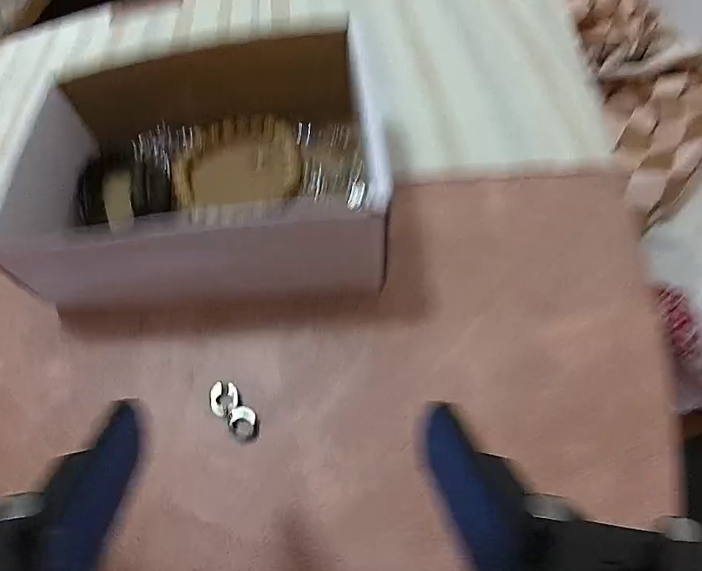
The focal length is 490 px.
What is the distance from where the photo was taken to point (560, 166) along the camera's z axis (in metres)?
0.264

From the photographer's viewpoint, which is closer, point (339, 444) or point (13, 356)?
point (339, 444)

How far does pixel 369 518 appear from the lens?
189mm

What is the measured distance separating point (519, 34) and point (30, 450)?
42.1 cm

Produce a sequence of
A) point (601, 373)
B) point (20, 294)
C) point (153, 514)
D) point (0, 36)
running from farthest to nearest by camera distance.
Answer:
point (0, 36) → point (20, 294) → point (601, 373) → point (153, 514)

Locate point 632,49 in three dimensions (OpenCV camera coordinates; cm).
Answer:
(43.9, -34.8, 58.7)

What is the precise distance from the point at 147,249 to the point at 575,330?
0.199 meters

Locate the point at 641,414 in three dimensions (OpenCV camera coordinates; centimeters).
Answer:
(14.3, 6.1, 20.1)

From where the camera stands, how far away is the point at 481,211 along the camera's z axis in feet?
0.826

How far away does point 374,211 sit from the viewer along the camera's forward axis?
0.172m

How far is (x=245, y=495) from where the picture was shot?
0.195 meters

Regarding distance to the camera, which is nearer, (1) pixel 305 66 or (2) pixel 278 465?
(2) pixel 278 465

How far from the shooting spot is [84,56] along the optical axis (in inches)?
13.48

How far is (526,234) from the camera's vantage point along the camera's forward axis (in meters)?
0.245

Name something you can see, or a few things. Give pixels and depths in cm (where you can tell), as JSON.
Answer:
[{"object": "wooden bead bracelet", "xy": [239, 164]}, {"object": "white open box", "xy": [208, 259], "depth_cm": 19.5}, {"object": "black band", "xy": [121, 196]}, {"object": "checked cloth", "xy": [651, 93], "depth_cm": 58.8}]

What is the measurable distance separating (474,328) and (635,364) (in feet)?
0.289

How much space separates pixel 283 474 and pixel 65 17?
1.592 metres

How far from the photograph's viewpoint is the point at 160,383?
21.7cm
